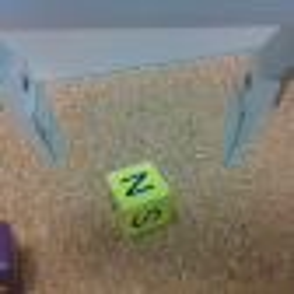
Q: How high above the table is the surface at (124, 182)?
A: It's 35 mm up.
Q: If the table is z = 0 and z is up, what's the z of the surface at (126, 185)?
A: It's 35 mm up.
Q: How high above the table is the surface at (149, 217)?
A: It's 16 mm up.
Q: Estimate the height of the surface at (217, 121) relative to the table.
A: Its height is 0 mm.
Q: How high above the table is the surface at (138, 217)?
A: It's 21 mm up.
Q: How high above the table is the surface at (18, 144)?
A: Its height is 0 mm.
